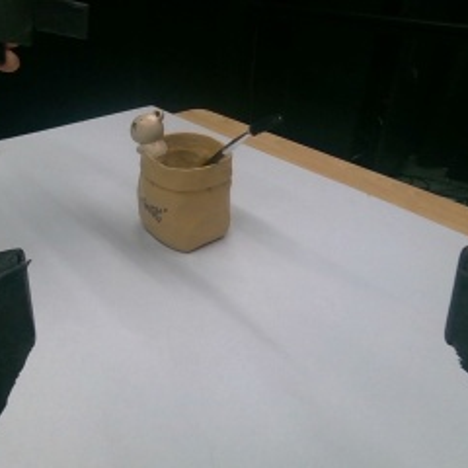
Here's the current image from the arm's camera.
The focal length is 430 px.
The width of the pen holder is seventy-five millimetres.
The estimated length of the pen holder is one hundred five millimetres.
